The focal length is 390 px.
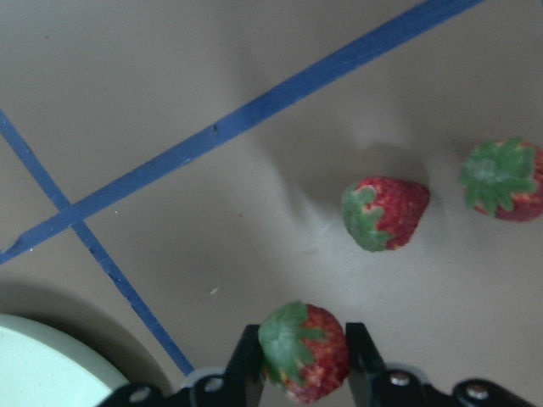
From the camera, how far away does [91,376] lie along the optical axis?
0.222 meters

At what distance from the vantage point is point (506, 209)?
140 mm

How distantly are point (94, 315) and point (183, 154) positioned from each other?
126 mm

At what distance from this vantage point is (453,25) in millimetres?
145

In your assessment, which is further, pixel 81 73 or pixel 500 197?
pixel 81 73

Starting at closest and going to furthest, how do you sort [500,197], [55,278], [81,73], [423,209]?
[500,197] → [423,209] → [81,73] → [55,278]

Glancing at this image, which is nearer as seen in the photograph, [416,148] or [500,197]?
[500,197]

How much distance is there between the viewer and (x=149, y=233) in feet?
0.687

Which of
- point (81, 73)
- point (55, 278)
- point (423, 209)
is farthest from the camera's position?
point (55, 278)

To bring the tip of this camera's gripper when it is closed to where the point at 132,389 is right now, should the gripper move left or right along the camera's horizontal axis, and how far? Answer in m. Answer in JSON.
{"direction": "left", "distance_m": 0.051}

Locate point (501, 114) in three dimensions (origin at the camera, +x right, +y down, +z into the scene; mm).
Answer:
(89, -36, 153)

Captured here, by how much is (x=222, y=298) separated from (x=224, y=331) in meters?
0.023

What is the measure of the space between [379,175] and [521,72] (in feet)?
0.211

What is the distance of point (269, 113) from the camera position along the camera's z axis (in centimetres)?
17.1

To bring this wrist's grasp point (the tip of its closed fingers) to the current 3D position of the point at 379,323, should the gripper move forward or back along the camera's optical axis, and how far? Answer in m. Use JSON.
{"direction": "forward", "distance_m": 0.041}

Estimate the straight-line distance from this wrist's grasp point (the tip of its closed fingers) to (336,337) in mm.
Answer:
32

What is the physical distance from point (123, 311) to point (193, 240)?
0.237 ft

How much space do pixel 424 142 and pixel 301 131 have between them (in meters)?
0.051

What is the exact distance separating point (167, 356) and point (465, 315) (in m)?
0.171

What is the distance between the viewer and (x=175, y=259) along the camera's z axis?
21.3 cm

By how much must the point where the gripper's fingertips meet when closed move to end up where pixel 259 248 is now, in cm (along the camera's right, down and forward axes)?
(-1.9, -3.6, 3.9)

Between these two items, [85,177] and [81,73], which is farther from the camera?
[85,177]

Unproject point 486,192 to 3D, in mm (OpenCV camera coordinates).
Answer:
(77, -5, 142)

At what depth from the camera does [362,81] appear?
15.9 centimetres

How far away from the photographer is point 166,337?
23.7cm

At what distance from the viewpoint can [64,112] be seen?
192 mm

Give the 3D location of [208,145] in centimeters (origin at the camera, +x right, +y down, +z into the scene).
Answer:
(-3.0, -2.8, 18.3)
